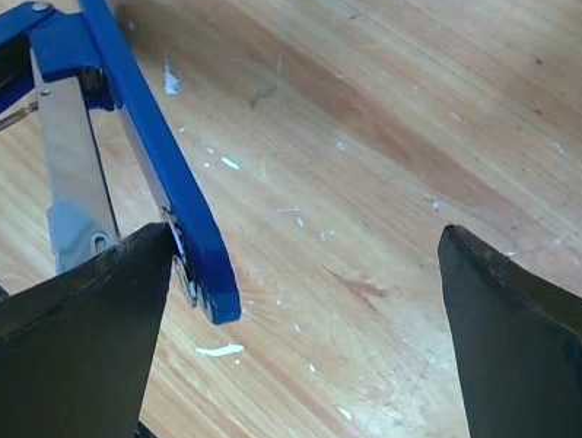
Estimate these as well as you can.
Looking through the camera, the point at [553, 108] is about 6.3 inches away.
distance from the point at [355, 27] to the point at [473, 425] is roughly 4.9 inches
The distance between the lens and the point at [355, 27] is 7.1 inches.
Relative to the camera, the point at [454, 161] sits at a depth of 7.2 inches.
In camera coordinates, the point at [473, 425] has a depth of 4.8 inches.
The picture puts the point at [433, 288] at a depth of 8.3 inches.
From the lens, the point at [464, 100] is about 6.8 inches away.
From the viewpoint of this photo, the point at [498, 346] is 4.0 inches away.
